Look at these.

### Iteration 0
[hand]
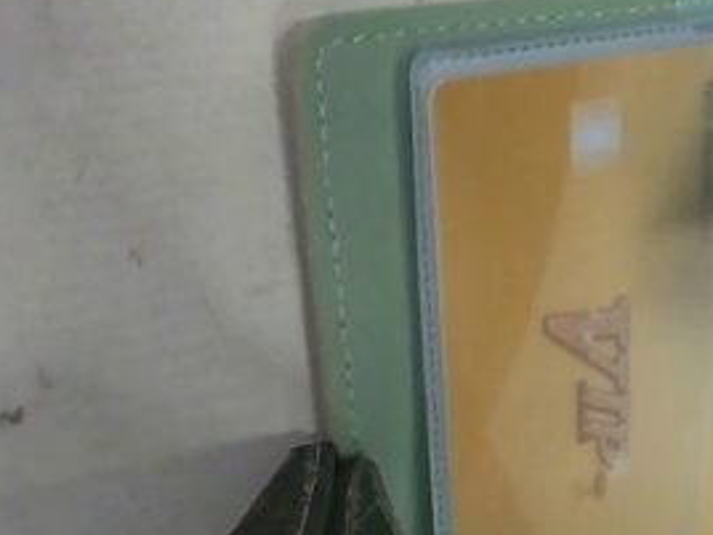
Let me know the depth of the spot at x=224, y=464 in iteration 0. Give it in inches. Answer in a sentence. From where the picture was taken, the spot at x=224, y=464 in iteration 0 is about 5.7 in away.
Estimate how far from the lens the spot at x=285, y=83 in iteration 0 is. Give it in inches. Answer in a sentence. In camera coordinates, the spot at x=285, y=83 in iteration 0 has a depth of 5.4 in.

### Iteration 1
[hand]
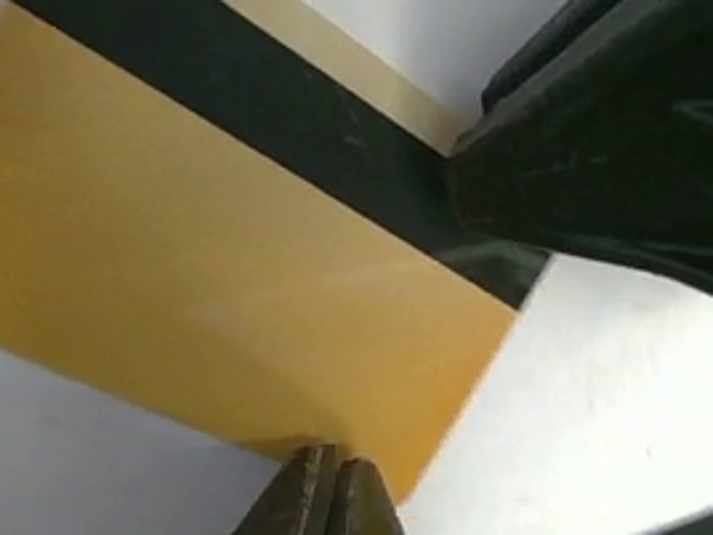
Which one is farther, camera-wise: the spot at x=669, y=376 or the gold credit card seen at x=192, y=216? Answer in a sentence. In terms of distance to the camera, between the spot at x=669, y=376 and the gold credit card seen at x=192, y=216 the larger belongs to the spot at x=669, y=376.
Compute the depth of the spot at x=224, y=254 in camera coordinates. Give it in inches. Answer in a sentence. Measured from the camera, the spot at x=224, y=254 is 5.2 in away.
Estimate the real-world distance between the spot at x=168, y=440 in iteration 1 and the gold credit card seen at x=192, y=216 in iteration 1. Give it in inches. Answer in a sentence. The real-world distance between the spot at x=168, y=440 in iteration 1 and the gold credit card seen at x=192, y=216 in iteration 1 is approximately 1.2 in.
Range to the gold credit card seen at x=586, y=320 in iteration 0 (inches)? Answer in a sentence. The camera is separated from the gold credit card seen at x=586, y=320 in iteration 0 by 6.3 in.
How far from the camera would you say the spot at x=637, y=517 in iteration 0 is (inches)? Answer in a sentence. The z-distance from the camera to the spot at x=637, y=517 in iteration 0 is 6.9 in.
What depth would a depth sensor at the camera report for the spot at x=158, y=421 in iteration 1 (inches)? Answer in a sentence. The photo places the spot at x=158, y=421 in iteration 1 at a depth of 5.3 in.
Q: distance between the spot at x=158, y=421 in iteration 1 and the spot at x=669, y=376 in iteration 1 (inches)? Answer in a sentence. As the crow flies, the spot at x=158, y=421 in iteration 1 to the spot at x=669, y=376 in iteration 1 is 3.6 in.
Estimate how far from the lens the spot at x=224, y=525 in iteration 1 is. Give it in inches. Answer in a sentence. From where the picture was taken, the spot at x=224, y=525 in iteration 1 is about 5.7 in away.
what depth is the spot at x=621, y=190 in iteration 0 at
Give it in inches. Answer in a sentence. The camera is separated from the spot at x=621, y=190 in iteration 0 by 6.3 in.
